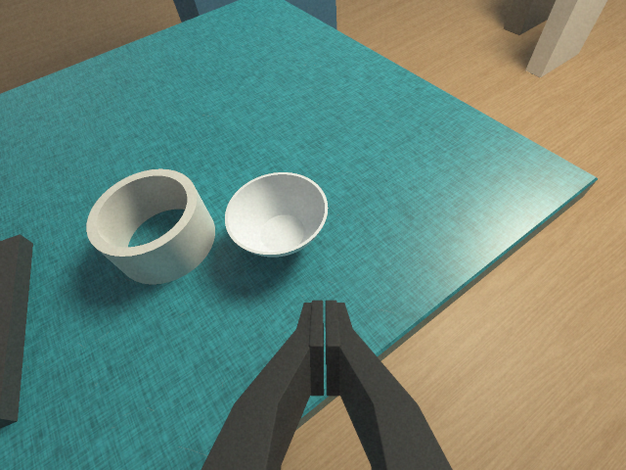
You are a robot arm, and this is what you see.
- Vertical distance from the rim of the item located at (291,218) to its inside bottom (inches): 1.3 in
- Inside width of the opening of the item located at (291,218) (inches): 3.2 in
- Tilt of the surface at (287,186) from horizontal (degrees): 61 degrees
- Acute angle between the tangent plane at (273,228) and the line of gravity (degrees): 90 degrees
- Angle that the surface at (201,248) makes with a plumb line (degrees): 0 degrees
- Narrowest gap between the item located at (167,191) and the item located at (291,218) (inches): 0.9 in
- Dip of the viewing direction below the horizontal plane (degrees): 55 degrees
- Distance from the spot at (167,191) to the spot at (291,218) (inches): 4.8 in
